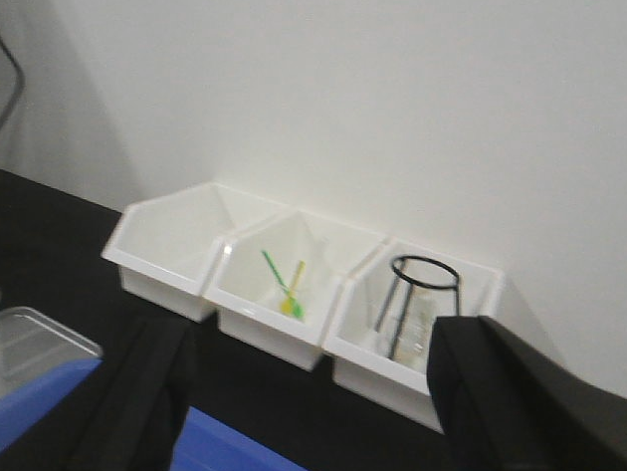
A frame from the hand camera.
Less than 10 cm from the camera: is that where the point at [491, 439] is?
yes
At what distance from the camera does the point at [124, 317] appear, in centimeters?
roughly 63.2 cm
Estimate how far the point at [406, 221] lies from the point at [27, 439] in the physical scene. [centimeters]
roughly 65.6 cm
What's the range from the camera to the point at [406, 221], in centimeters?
roughly 70.8 cm
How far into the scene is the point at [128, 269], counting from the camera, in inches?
roughly 25.3 in
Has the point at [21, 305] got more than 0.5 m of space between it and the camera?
yes
